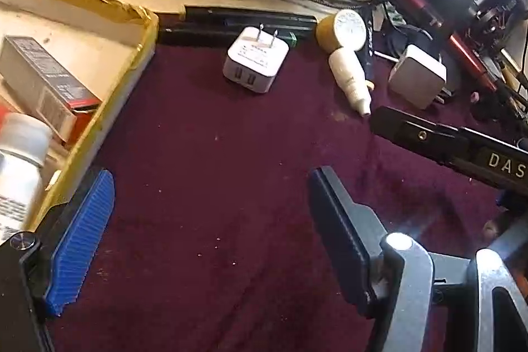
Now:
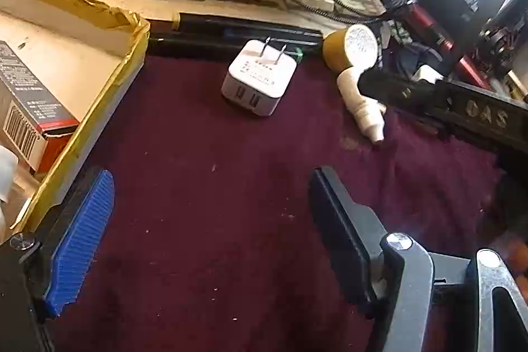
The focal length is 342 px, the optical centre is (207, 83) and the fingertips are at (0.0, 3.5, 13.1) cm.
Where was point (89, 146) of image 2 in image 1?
[110, 121]
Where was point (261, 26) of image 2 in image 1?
[258, 14]
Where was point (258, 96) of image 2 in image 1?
[255, 76]
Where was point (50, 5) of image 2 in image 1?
[68, 4]
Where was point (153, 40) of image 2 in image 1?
[162, 30]
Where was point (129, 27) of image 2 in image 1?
[140, 20]
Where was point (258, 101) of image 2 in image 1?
[254, 80]
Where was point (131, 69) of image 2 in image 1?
[143, 56]
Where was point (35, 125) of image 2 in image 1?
[65, 103]
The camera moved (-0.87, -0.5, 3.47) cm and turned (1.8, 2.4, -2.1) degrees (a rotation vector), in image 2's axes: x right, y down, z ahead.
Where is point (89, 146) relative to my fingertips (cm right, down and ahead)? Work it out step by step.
Same point in image 1: (110, 121)
Lens distortion: too large to triangulate
Estimated depth ~ 17.2 cm
Right of the camera ~ -6.2 cm
Down from the camera ~ 3.3 cm
Offset = (right, down, depth) - fingertips = (-6.2, 3.3, 17.2) - (0.0, 3.5, 13.1) = (-6.2, -0.2, 4.1) cm
If I closed now, would that point be between the fingertips? no
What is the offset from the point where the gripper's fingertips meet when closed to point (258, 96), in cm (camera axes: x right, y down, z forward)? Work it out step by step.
Same point in image 1: (255, 76)
Lens distortion: small
Corrected for the turn = (255, 76) rotated by (-1.8, -2.4, 2.1) degrees = (240, 88)
Shift in x = 240 - 258 = -18 px
Pixels from centre = 240 - 207 = 33 px
Depth = (focal length * move right - pixels from centre * move ahead) / shift = (342 * (-0.87) - 33 * 3.47) / (-18) = (-297.54 - 114.51) / (-18) = -412.05 / (-18) = 22.9 cm
Right of the camera = (x - centre x) * depth / focal length = (258 - 207) * 22.9 / 342 = 3.4 cm
Down from the camera = (y - centre y) * depth / focal length = (96 - 83) * 22.9 / 342 = 0.9 cm
Offset = (right, down, depth) - fingertips = (3.4, 0.9, 22.9) - (0.0, 3.5, 13.1) = (3.4, -2.6, 9.8) cm
If I closed now, would that point be between the fingertips? no
